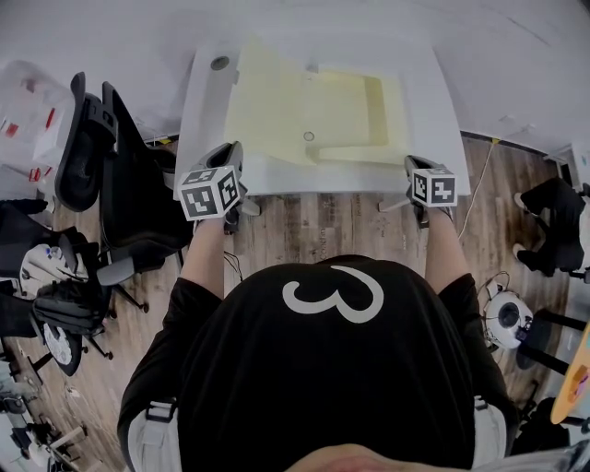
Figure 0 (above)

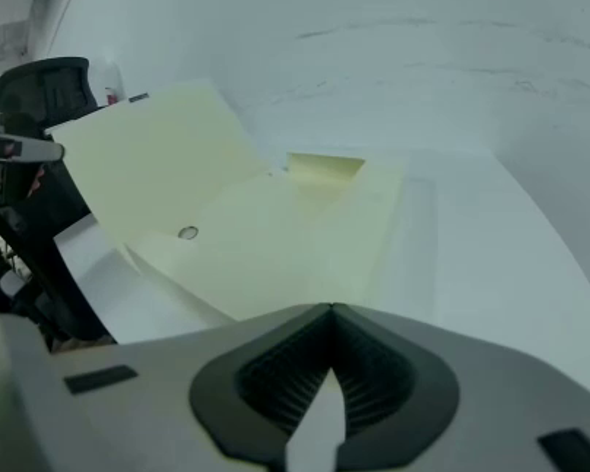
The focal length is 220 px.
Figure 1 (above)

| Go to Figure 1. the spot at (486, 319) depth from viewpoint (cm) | 14.2 |
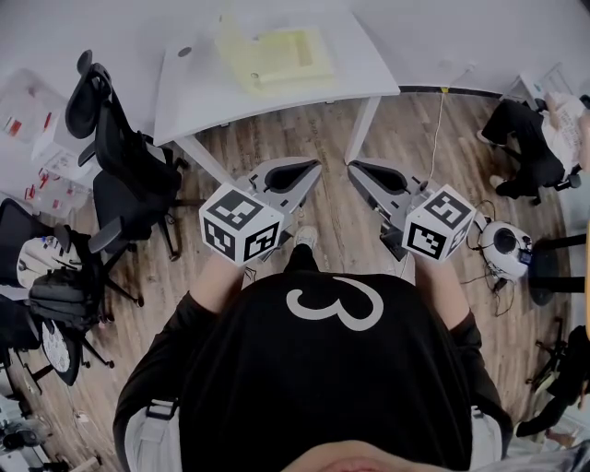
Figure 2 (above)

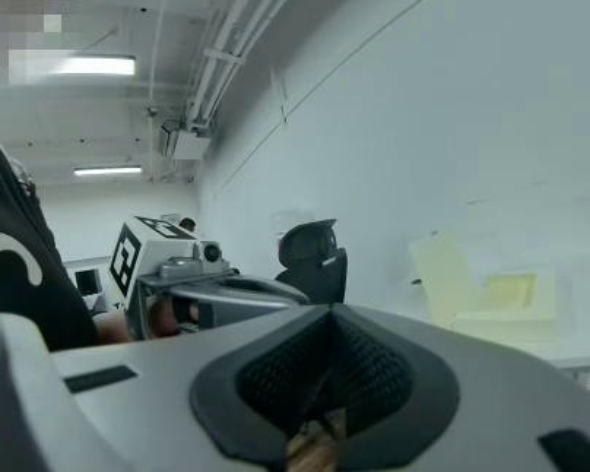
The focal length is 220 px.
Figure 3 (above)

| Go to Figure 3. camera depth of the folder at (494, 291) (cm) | 56.2 |
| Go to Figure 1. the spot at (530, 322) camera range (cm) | 12.1 |
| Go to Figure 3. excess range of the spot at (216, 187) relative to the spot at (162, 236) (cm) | 366.6 |
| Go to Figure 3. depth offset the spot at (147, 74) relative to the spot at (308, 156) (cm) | 68.5 |
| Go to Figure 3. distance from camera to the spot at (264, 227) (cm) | 247.1 |
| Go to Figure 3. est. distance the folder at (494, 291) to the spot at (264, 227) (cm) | 217.1 |
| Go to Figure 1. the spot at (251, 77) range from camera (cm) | 56.8 |
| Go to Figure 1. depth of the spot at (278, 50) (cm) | 48.5 |
